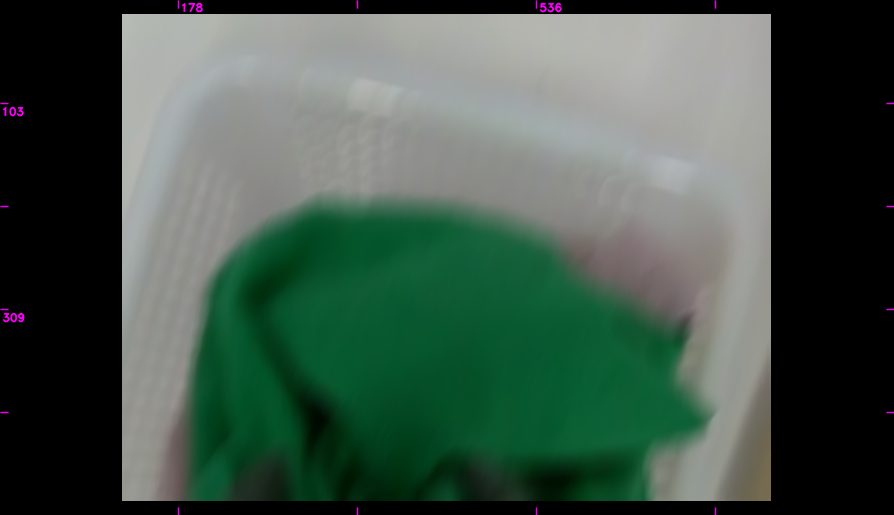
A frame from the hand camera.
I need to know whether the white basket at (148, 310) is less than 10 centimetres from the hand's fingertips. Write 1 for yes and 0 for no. 0
